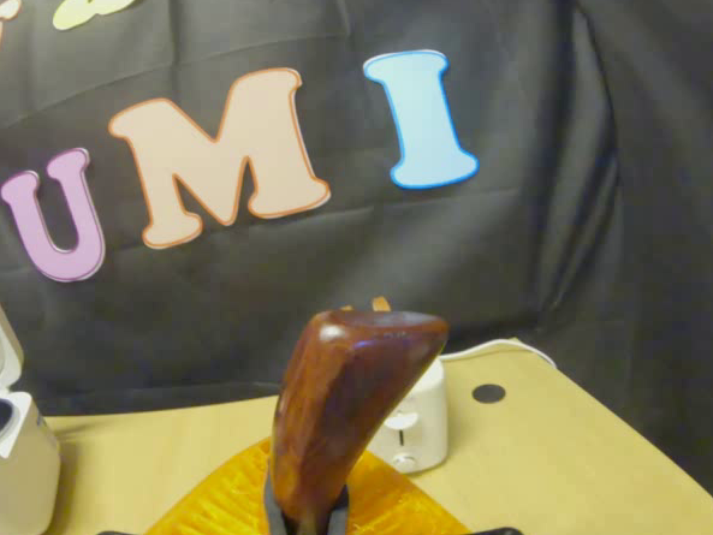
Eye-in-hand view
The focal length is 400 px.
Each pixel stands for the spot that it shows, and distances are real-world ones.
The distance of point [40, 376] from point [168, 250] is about 54.9 cm.
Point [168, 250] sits 67.8 cm from the camera.
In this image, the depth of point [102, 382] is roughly 72.1 cm.
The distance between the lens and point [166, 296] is 69.9 cm.
